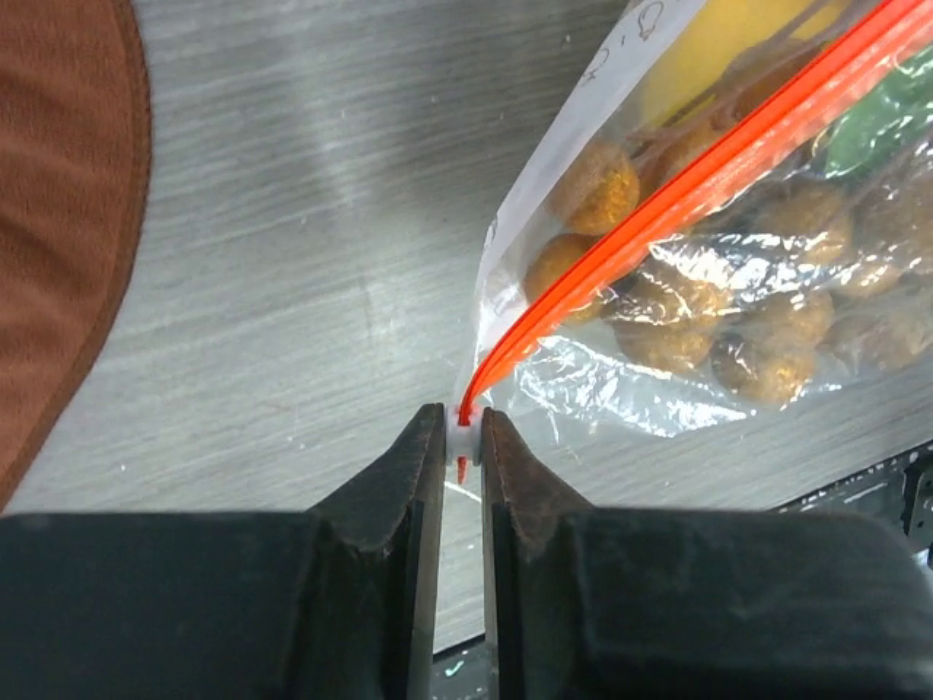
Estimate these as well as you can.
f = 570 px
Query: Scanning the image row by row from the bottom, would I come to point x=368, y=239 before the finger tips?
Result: no
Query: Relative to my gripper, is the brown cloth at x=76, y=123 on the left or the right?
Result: left
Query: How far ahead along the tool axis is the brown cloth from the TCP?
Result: around 94 millimeters
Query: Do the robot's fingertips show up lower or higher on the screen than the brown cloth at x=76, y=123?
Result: lower
